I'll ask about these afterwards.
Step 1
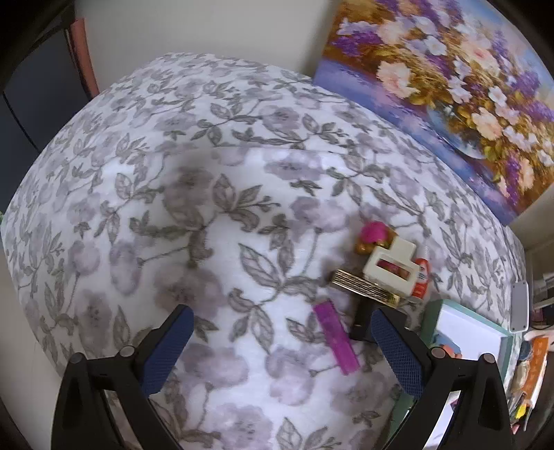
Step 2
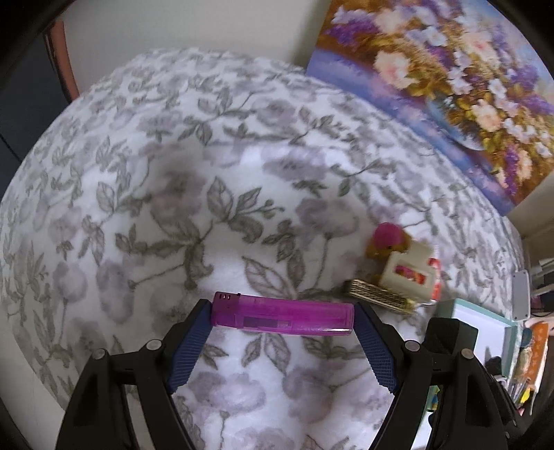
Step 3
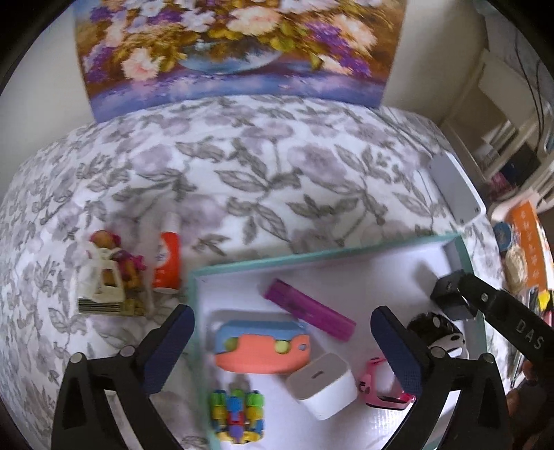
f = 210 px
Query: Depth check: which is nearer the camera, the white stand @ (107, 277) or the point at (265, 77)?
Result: I'd say the white stand @ (107, 277).
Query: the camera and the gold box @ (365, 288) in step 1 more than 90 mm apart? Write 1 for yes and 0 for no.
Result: 1
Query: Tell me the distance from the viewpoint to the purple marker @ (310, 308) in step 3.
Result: Depth: 165 mm.
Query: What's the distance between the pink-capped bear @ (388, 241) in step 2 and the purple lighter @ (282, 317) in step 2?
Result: It's about 137 mm.
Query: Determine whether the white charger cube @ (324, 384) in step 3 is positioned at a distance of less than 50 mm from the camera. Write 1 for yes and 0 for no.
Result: 0
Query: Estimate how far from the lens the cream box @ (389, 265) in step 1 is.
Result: Looks like 186 mm.
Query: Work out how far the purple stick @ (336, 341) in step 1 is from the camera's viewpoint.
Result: About 181 mm from the camera.
